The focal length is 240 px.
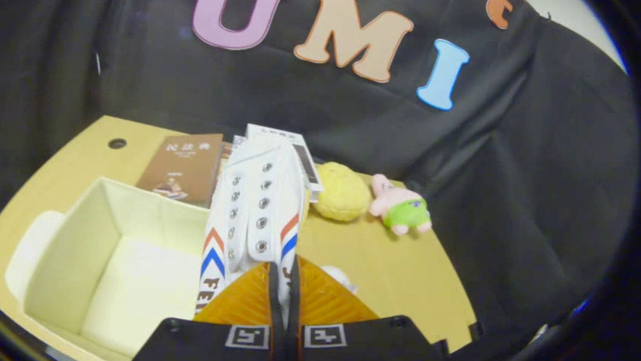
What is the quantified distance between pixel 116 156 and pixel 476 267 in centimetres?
148.7

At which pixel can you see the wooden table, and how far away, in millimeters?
[395, 267], 548 millimeters

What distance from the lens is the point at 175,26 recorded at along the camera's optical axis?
548mm

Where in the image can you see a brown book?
[182, 168]

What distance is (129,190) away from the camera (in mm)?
249

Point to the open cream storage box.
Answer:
[66, 253]

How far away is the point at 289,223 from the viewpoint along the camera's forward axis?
0.146 m

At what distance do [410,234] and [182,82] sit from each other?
3.091 feet

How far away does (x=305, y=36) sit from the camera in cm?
66.2

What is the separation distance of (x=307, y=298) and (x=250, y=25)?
0.836 m

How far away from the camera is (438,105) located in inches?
33.72

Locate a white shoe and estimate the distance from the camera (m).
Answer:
(256, 207), 0.152 m

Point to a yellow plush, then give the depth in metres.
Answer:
[341, 191], 0.572 metres

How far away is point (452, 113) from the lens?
87.3cm

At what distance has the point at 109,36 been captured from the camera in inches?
18.07

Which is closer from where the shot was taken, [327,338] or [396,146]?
[327,338]

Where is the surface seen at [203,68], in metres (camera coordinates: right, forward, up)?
(-0.384, 0.677, 0.432)

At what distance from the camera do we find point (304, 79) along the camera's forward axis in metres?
0.757

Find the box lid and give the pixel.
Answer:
[28,245]

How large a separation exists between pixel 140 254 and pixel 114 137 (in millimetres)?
477

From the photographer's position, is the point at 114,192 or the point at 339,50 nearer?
the point at 114,192

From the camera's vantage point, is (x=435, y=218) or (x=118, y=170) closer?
(x=118, y=170)

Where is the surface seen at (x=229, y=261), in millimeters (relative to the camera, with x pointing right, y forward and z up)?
(-55, 138, -58)
